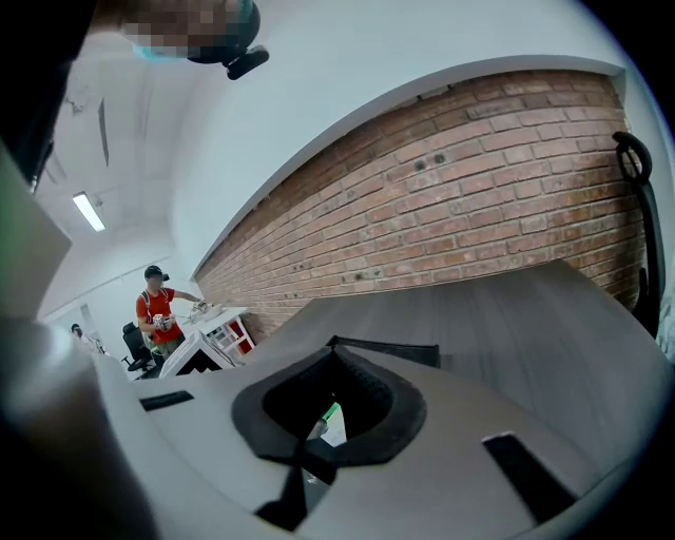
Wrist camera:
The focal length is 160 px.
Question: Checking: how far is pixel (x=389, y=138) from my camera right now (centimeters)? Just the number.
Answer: 47.5

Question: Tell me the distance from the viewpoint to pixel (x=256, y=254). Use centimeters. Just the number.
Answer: 114.2

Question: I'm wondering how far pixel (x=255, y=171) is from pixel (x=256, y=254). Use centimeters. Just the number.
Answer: 63.7

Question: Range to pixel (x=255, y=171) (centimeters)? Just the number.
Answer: 67.4

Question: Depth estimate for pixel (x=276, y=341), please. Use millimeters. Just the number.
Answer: 611

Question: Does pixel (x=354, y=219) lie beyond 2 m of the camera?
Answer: Nope.

